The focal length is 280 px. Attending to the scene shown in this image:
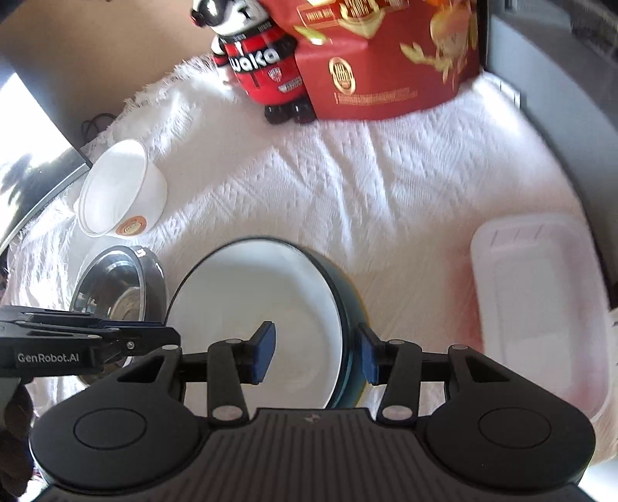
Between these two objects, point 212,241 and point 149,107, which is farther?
point 149,107

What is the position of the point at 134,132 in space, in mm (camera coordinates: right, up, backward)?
(-307, 222, -397)

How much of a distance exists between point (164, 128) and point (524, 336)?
0.543 meters

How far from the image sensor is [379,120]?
1.059 ft

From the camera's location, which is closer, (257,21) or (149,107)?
(257,21)

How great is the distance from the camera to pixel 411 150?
11.43 inches

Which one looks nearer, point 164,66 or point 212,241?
point 212,241

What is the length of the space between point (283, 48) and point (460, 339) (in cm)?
33.5

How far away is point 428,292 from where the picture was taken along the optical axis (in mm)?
227

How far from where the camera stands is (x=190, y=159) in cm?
38.3

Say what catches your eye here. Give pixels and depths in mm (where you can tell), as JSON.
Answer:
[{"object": "steel bowl", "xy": [116, 286], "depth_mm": 314}, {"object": "red snack bag", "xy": [390, 58], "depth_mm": 238}, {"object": "white paper bowl", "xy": [116, 193], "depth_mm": 357}, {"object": "clear lidded plastic box", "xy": [541, 305]}]

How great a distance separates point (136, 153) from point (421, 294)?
39.3cm

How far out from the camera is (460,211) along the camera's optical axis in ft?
0.807

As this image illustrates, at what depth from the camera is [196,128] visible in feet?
1.249

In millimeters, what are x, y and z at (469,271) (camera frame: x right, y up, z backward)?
(135, -10, -223)

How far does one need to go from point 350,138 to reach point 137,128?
364 millimetres

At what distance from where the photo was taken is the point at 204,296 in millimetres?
175

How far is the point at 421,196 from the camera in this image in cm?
26.5
